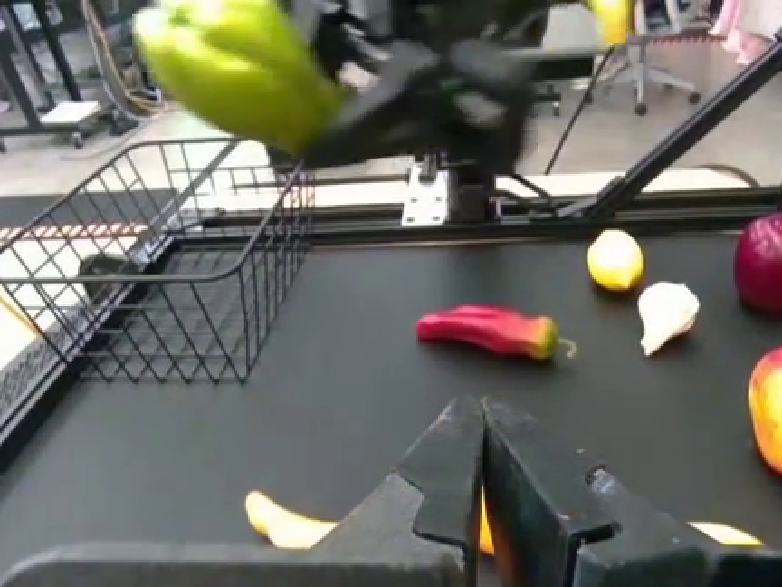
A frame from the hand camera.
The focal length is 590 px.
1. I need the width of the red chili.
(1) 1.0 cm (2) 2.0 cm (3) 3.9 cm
3
